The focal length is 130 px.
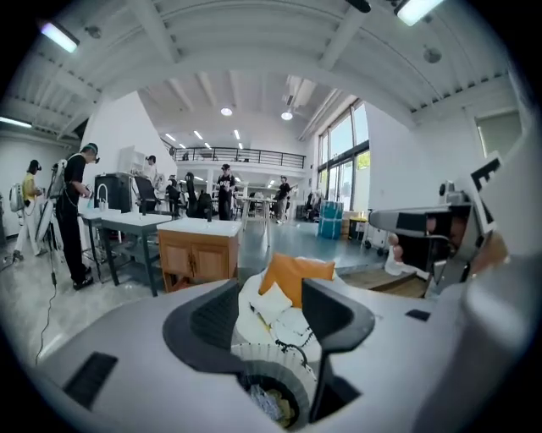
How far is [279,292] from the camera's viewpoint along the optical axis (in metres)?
0.839

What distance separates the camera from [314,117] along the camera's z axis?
4.807 meters

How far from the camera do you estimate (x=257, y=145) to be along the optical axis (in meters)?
6.319

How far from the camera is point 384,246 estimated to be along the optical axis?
5.788ft

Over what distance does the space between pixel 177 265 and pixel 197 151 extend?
753.5 cm

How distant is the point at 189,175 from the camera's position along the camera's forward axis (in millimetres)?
2078

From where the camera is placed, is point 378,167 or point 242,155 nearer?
point 378,167

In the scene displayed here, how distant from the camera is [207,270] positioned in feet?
2.798

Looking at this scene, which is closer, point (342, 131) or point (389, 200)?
point (389, 200)

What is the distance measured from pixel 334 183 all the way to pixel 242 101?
567.4 cm

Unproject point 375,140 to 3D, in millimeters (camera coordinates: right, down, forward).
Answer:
(2580, -1874, 2354)

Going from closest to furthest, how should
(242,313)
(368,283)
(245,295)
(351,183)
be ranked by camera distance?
(242,313), (245,295), (368,283), (351,183)

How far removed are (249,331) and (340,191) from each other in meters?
4.976

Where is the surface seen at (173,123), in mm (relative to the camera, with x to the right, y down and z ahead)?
(-5188, -5022, 4943)

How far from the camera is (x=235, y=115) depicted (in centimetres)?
540.6

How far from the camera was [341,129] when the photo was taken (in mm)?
4123

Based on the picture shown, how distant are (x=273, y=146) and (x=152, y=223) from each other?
6878mm
